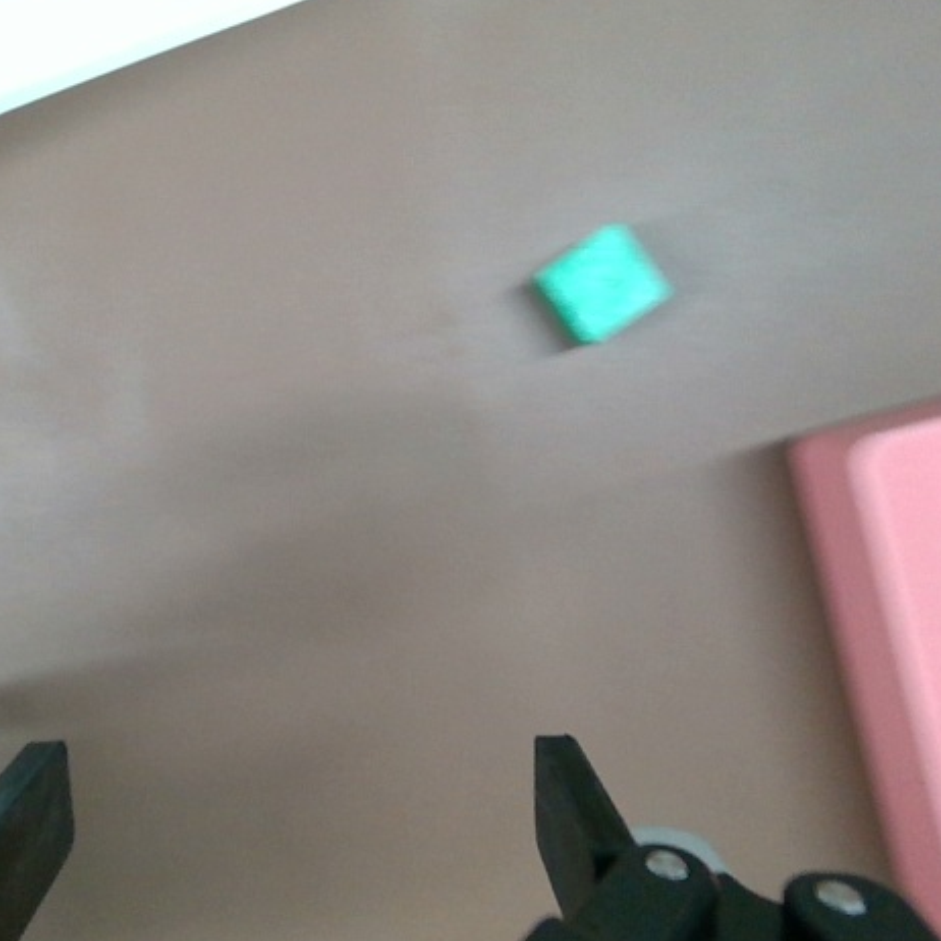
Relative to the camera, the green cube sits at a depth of 434 mm.
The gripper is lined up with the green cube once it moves 152 mm to the right and 125 mm up.
